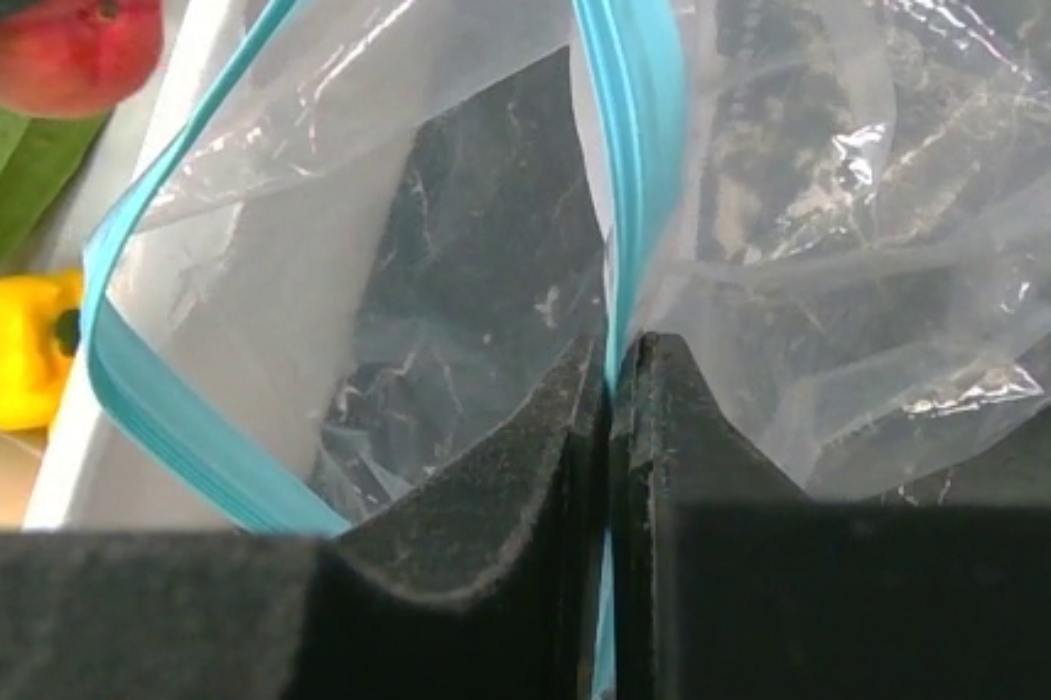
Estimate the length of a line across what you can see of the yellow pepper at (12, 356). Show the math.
Real span ≈ 6.6 cm
Endpoints: (12, 276), (12, 431)
Span in the image = 431 - 276 = 155 px
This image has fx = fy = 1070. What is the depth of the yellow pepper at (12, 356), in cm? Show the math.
Depth = focal length * real span / span in the image = 1070 * 6.6 / 155 = 45.6 cm
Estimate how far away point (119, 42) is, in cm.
33.7
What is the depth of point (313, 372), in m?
0.440
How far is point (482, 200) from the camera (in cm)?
43.9
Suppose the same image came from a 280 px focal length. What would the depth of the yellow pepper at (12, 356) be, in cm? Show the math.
Depth = focal length * real span / span in the image = 280 * 6.6 / 155 = 11.9 cm
